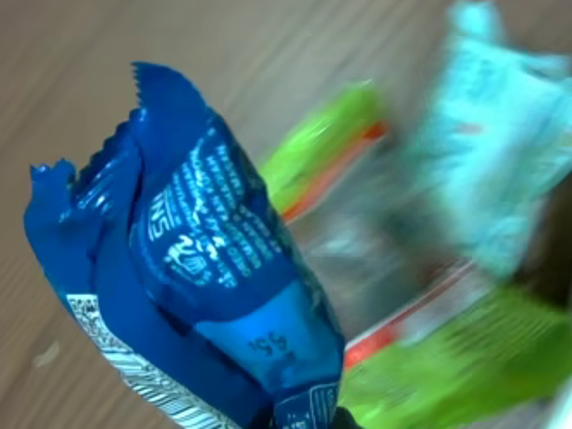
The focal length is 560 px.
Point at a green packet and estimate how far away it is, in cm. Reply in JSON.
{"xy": [462, 348], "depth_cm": 24.3}
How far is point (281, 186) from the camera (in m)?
0.264
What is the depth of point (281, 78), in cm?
28.8
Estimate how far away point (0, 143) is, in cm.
32.9
